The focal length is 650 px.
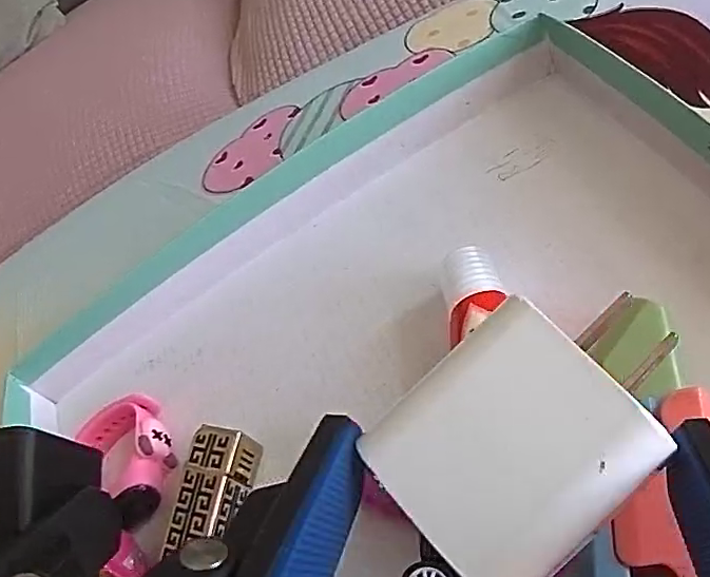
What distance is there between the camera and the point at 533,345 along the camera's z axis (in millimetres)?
105

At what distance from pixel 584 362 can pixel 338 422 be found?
0.04m

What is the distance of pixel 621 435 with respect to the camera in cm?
9.5

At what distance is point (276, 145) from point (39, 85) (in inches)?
17.06

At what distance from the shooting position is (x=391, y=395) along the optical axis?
0.21m

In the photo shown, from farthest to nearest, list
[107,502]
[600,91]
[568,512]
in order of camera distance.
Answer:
1. [600,91]
2. [107,502]
3. [568,512]

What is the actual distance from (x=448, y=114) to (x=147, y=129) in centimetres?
28.2

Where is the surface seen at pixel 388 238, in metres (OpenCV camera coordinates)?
(0.013, -0.019, 0.247)

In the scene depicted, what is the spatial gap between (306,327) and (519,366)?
0.471 ft

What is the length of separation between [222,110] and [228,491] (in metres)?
0.33

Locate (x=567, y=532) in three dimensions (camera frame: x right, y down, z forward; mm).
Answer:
(32, 40, 95)

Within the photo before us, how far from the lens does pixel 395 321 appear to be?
0.22 meters

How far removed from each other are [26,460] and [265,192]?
0.15 m

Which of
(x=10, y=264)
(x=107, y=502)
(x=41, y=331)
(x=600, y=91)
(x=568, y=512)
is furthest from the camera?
(x=10, y=264)

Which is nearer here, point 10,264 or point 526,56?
point 526,56

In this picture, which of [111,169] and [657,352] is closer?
[657,352]

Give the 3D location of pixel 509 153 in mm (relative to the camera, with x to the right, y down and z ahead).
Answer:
(59, -53, 244)

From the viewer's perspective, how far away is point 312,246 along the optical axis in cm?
26.3

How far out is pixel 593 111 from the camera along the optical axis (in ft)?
0.78

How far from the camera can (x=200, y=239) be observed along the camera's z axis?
26.5 cm

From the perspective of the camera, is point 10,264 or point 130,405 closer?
point 130,405

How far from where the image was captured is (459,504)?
10.1 centimetres

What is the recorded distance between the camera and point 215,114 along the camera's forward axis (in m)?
0.46
